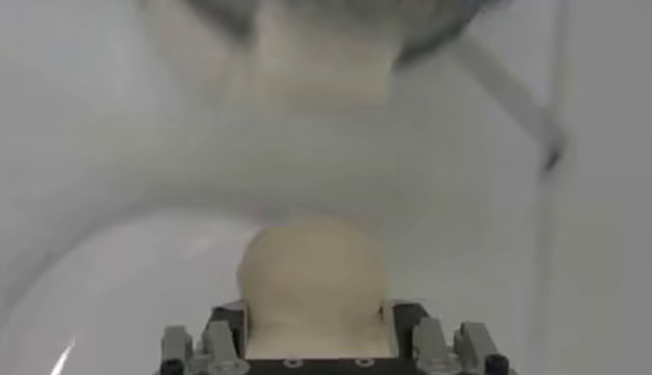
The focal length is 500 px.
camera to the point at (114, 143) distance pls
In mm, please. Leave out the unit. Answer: 416
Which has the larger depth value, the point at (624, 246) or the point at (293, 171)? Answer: point at (624, 246)
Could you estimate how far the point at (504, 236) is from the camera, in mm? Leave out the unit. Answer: 531
